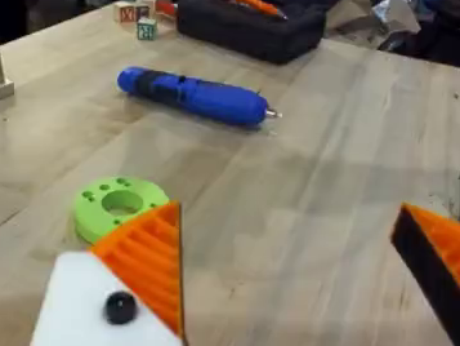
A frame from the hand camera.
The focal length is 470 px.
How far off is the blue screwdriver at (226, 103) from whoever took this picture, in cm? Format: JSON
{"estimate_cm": 57.9}

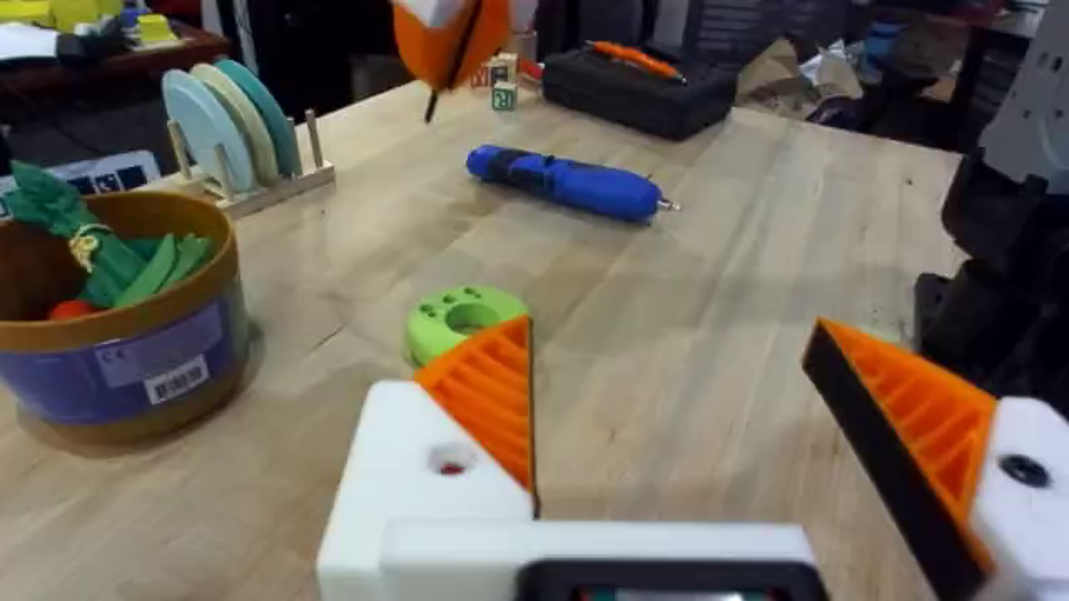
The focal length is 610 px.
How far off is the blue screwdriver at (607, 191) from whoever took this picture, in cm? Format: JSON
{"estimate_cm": 57.9}

